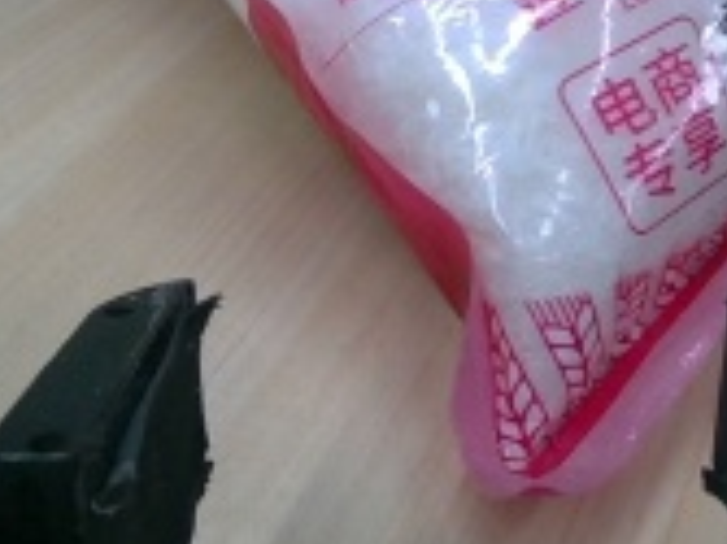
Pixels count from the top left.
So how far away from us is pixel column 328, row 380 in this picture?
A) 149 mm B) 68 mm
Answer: A
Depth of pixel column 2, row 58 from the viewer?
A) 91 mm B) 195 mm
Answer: B
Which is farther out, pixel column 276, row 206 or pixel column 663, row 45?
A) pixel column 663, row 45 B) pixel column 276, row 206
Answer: B
